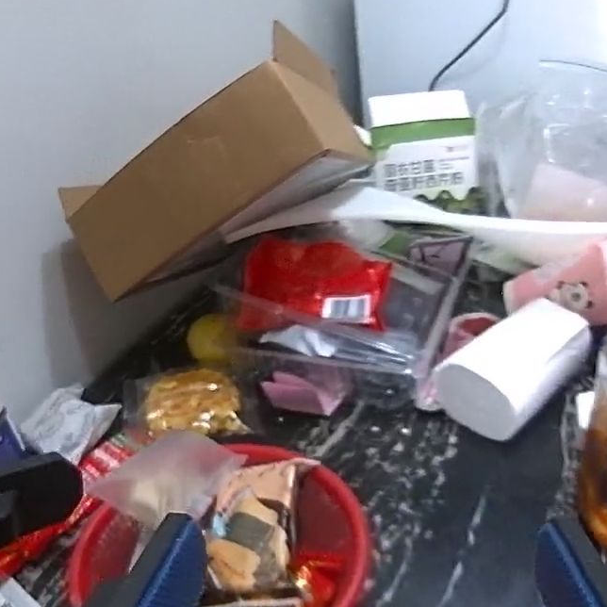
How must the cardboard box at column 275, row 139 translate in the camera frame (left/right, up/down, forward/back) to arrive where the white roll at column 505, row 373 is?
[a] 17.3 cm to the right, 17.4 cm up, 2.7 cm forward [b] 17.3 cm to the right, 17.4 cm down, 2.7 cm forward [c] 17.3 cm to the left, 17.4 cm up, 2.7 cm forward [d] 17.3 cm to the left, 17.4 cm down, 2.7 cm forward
[b] 17.3 cm to the right, 17.4 cm down, 2.7 cm forward
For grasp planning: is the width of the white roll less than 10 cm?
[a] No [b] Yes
[b] Yes
